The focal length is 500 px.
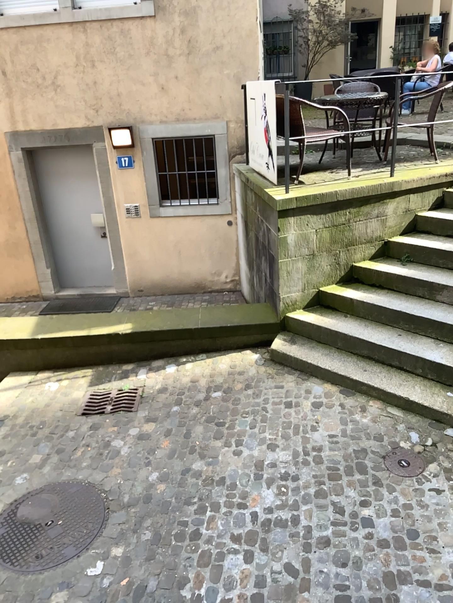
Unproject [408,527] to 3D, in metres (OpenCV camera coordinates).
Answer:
(1.04, 1.32, 2.86)

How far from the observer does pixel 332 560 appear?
107 inches

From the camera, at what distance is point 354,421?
3760 mm

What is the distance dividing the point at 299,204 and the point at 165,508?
276cm

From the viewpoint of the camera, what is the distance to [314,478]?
328 cm

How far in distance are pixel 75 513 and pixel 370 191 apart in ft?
11.9

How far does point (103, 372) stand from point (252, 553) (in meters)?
2.51

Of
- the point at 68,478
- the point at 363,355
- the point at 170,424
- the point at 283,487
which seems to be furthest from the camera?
the point at 363,355

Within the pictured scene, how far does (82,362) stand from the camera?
4926 millimetres

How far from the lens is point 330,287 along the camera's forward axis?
483cm

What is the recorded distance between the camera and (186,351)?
4934mm

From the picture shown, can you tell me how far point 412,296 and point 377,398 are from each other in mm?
1087

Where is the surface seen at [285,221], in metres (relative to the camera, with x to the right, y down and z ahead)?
(0.54, -0.67, 4.57)

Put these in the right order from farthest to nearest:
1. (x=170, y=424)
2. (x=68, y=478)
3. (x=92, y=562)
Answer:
(x=170, y=424) → (x=68, y=478) → (x=92, y=562)

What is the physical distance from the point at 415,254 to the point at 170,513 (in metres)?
3.24

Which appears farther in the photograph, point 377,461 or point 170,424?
point 170,424

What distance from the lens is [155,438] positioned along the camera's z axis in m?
3.86

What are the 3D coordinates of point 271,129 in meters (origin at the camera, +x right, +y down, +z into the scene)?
(0.44, -1.58, 4.81)

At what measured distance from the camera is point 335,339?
4508 millimetres

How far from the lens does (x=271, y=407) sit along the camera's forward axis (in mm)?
4062

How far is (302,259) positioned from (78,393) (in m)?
2.38

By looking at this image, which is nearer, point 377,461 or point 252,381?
point 377,461
